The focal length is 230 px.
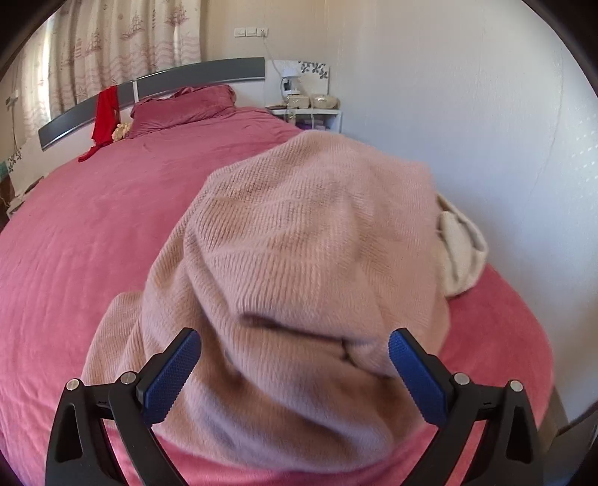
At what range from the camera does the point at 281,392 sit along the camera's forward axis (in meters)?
0.107

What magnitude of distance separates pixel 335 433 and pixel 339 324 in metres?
0.071

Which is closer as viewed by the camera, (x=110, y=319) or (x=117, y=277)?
(x=110, y=319)

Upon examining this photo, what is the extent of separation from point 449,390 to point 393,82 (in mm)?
1463

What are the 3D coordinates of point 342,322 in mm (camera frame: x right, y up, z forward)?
(26, -33, 121)

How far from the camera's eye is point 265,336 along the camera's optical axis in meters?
0.116

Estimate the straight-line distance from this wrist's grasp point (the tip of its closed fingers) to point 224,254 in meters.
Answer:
0.059

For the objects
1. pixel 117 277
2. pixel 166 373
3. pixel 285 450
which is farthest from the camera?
pixel 117 277

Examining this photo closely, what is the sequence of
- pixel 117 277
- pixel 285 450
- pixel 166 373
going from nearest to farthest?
pixel 166 373
pixel 285 450
pixel 117 277

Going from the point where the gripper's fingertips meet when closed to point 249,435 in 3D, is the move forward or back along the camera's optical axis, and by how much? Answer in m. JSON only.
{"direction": "back", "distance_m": 0.028}

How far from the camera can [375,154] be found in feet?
0.879

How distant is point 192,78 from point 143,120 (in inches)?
18.11

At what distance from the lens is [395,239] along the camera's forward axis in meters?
0.197

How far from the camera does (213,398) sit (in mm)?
109

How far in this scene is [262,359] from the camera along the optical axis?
0.111 metres

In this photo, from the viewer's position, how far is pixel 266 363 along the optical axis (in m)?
0.110

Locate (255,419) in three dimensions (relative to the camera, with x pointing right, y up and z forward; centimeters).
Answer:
(-2.3, -9.0, 10.8)

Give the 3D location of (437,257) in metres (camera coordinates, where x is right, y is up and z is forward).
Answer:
(0.176, 0.005, 0.241)

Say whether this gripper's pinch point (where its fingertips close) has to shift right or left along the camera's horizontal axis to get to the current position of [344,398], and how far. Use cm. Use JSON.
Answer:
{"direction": "right", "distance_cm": 2.8}

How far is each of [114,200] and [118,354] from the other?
44.6cm

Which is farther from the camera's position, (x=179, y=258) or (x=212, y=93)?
(x=212, y=93)

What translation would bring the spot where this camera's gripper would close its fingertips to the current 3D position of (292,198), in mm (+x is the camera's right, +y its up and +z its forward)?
(-3, 87, 47)

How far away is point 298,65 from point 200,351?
199.5 centimetres

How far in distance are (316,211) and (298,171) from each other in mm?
66

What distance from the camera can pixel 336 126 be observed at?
1.611m

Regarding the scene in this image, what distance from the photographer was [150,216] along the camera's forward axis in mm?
372
